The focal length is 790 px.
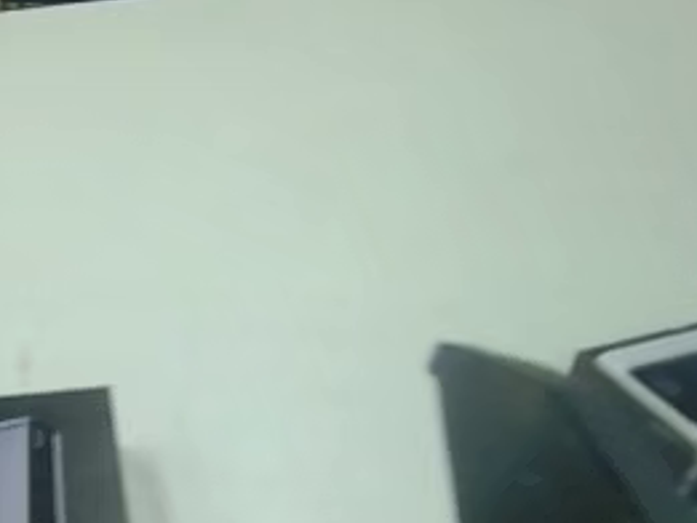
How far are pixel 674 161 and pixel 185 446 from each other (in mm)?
305

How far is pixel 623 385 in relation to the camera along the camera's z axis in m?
0.246

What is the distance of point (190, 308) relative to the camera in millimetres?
296

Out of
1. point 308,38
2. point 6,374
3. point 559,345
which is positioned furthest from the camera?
point 308,38

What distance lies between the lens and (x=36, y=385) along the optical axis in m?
0.245

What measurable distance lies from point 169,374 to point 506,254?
0.507 ft

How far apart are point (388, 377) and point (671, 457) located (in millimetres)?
81

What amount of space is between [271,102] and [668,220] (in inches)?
8.44

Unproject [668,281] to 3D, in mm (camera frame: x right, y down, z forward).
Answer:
(116, 10, 344)

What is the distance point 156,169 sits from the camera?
39.9 centimetres

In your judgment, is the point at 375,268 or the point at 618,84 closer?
the point at 375,268

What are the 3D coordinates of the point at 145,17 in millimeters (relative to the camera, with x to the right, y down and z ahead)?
(-156, -189, 634)

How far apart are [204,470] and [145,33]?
1.482 feet

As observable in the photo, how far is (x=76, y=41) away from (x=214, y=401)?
41.7 centimetres

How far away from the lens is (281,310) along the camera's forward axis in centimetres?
30.0

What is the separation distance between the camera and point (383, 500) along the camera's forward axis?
222 millimetres

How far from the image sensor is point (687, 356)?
0.263 m

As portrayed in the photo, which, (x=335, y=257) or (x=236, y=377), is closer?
(x=236, y=377)

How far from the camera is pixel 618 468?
0.279ft

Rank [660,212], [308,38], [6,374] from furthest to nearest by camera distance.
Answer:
[308,38], [660,212], [6,374]

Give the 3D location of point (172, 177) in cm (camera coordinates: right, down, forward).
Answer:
(-8.4, -4.3, 39.3)

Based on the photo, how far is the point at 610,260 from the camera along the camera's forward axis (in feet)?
1.162
